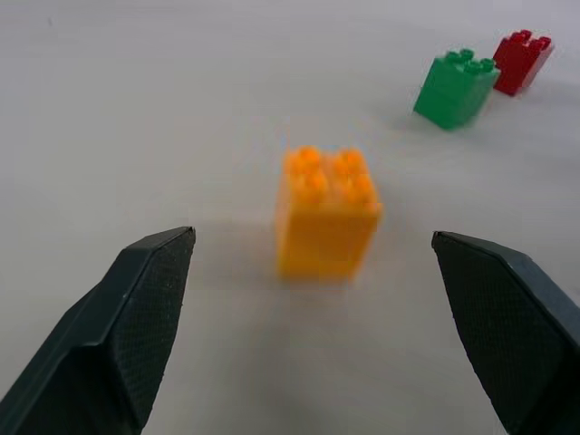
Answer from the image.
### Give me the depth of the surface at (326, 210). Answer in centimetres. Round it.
Its depth is about 12 cm.

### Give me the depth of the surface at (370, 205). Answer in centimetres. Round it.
Its depth is about 12 cm.

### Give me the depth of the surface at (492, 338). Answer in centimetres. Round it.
Its depth is about 7 cm.

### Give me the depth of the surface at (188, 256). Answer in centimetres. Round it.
Its depth is about 10 cm.

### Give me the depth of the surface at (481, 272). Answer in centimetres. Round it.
Its depth is about 8 cm.

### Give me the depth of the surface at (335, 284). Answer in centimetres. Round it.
Its depth is about 14 cm.

